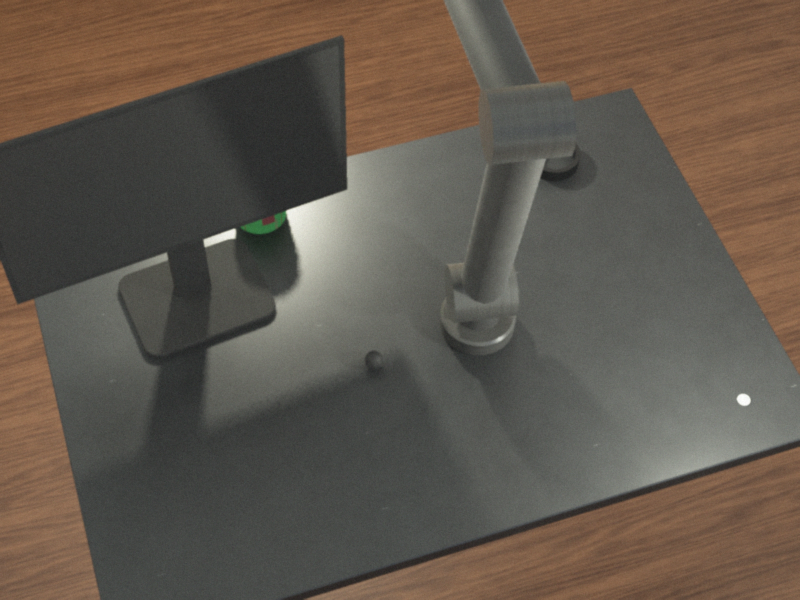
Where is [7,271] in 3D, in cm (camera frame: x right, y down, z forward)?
(-55.6, -4.0, 190.3)

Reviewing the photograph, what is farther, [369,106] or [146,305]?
[369,106]

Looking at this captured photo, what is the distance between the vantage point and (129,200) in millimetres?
1898

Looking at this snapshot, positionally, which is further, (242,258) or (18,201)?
(242,258)

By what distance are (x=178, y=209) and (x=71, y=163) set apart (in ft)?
0.692

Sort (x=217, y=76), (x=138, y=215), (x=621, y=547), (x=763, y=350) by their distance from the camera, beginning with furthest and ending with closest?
(x=621, y=547)
(x=763, y=350)
(x=138, y=215)
(x=217, y=76)

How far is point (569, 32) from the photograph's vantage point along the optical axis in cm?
375.5

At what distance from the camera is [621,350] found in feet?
6.949

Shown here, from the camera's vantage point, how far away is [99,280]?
2.175 metres

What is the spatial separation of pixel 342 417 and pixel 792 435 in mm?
683

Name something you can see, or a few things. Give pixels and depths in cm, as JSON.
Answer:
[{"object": "ball", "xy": [373, 359], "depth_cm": 206.8}]

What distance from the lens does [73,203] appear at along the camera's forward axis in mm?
1852

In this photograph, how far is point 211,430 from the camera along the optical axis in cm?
202.3

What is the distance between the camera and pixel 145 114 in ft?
5.838

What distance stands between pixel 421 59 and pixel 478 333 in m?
1.749

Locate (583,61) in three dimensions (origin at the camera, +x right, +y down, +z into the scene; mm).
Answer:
(504, -655, 3693)

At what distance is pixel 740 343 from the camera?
6.987 feet

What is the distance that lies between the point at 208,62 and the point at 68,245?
1839 millimetres
